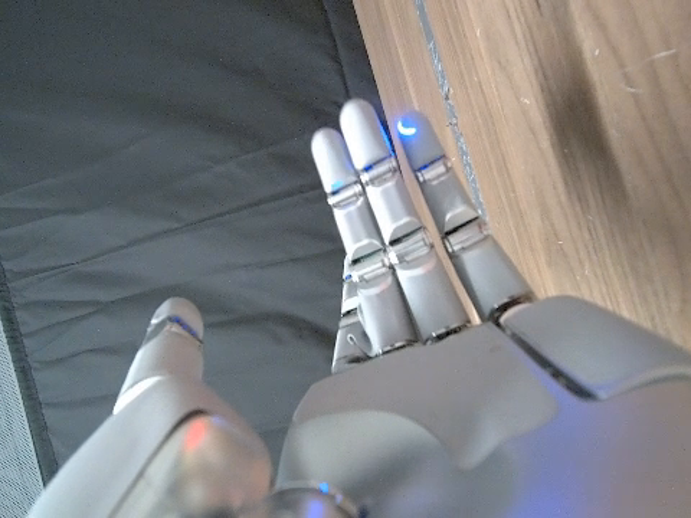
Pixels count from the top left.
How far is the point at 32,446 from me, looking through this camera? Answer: Roughly 588 mm.
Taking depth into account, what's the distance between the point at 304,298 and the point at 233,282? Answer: Roughly 132 mm.
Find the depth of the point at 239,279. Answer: Roughly 590 mm.
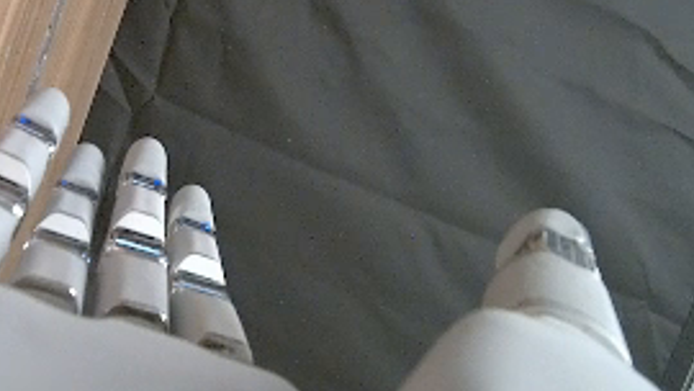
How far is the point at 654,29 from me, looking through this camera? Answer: Roughly 808 mm.
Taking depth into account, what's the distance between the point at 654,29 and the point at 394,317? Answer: Roughly 454 mm.
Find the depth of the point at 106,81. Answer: Roughly 577 mm.
